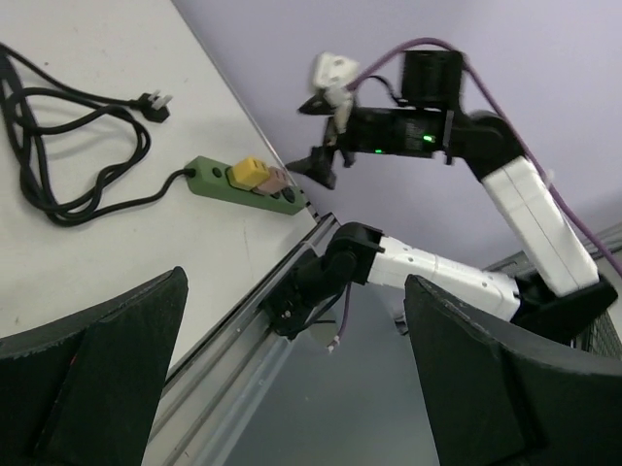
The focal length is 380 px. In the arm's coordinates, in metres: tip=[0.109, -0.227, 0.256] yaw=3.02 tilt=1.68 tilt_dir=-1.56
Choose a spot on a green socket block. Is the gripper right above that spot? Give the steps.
Green socket block: at (210, 183)
Where the gripper would land: (15, 434)
Offset right in the image ≈ 0.047 m
Offset up in the image ≈ 0.326 m
Image right, in the arm's axes = (cos(yaw), sin(yaw)) = (cos(3.02), sin(3.02)) = (-0.993, 0.121)
Image up, in the arm's axes = (-sin(yaw), cos(yaw)) = (-0.121, -0.993)
Move = offset right * image right + offset up * image up = 0.047 * (-0.993, 0.121) + 0.326 * (-0.121, -0.993) = (-0.086, -0.318) m
Goal = tip + move = (0.109, -0.227) + (-0.086, -0.318) = (0.023, -0.545) m
Length of the move = sqrt((-0.086)^2 + (-0.318)^2) = 0.329 m
Lined up (within 0.02 m)? 0.329 >= 0.02, so no
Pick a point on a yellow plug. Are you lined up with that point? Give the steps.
Yellow plug: at (251, 172)
Where the gripper would land: (15, 434)
Offset right in the image ≈ 0.076 m
Offset up in the image ≈ 0.349 m
Image right, in the arm's axes = (cos(yaw), sin(yaw)) = (cos(3.02), sin(3.02)) = (-0.993, 0.121)
Image up, in the arm's axes = (-sin(yaw), cos(yaw)) = (-0.121, -0.993)
Move = offset right * image right + offset up * image up = 0.076 * (-0.993, 0.121) + 0.349 * (-0.121, -0.993) = (-0.118, -0.337) m
Goal = tip + move = (0.109, -0.227) + (-0.118, -0.337) = (-0.009, -0.564) m
Length of the move = sqrt((-0.118)^2 + (-0.337)^2) = 0.357 m
Lined up (within 0.02 m)? 0.357 >= 0.02, so no
